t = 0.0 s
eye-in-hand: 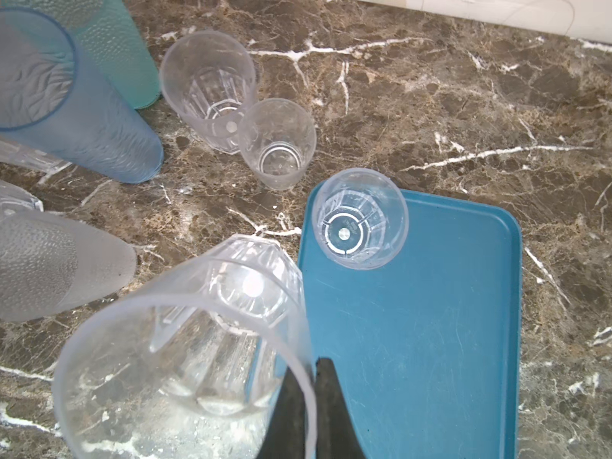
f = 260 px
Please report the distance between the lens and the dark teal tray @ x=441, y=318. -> 11.9 inches
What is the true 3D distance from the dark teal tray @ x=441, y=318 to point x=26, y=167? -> 19.8 inches
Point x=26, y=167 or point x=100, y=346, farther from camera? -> point x=26, y=167
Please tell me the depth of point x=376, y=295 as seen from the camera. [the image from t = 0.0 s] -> 11.9 inches
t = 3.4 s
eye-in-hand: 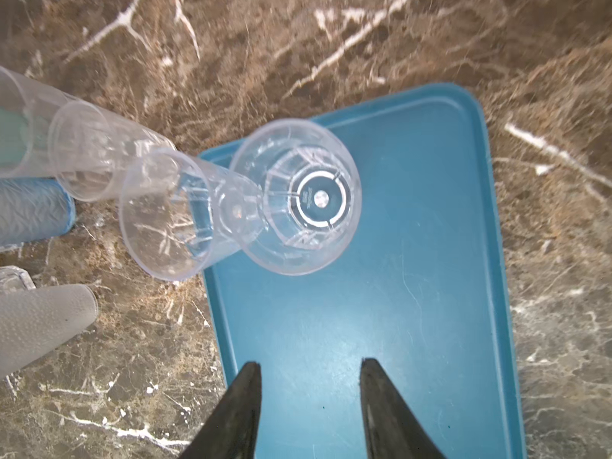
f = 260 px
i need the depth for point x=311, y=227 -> 9.3 inches
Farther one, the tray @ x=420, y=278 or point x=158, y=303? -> point x=158, y=303
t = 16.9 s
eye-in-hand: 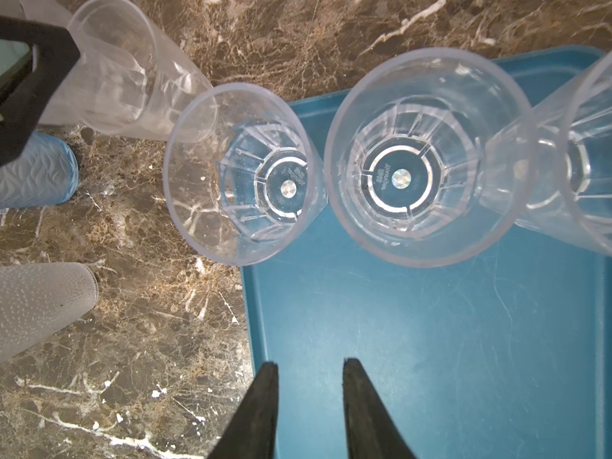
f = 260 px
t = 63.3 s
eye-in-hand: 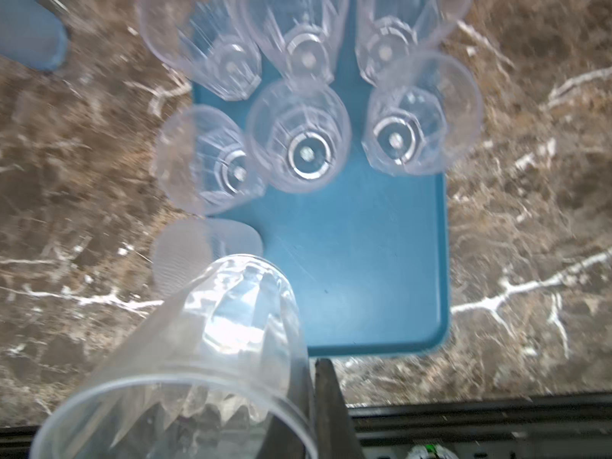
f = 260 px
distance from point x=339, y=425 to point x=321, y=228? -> 9.4 inches
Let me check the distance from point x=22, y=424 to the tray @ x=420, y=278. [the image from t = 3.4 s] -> 24.7 inches
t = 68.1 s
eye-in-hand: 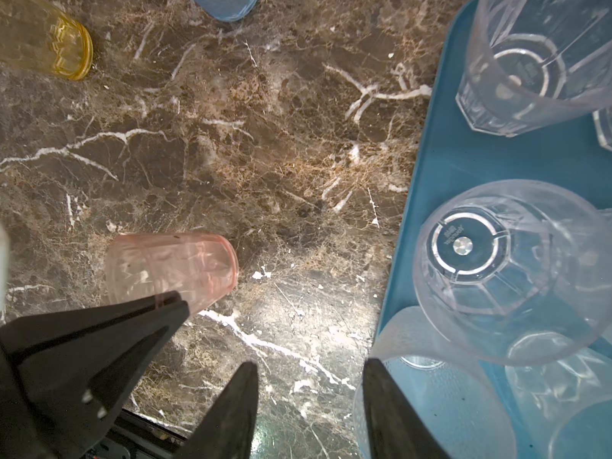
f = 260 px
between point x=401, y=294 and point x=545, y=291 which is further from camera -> point x=401, y=294
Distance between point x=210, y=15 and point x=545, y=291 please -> 13.4 inches
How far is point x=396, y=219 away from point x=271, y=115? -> 5.7 inches
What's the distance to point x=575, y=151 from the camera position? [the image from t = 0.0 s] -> 13.7 inches
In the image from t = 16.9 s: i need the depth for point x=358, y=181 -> 7.6 inches
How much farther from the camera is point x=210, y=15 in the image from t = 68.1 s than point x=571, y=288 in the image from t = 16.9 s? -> 2.9 inches
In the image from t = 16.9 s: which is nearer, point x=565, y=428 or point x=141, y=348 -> point x=565, y=428
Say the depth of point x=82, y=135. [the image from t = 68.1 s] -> 12.5 inches
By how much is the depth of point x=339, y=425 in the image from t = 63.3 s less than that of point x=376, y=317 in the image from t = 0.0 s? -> 9.2 inches
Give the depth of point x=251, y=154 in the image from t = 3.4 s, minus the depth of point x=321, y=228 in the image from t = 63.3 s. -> -5.5 inches
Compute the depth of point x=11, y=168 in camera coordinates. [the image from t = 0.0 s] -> 11.8 inches
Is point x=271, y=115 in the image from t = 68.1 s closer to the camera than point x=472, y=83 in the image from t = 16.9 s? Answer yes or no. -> no
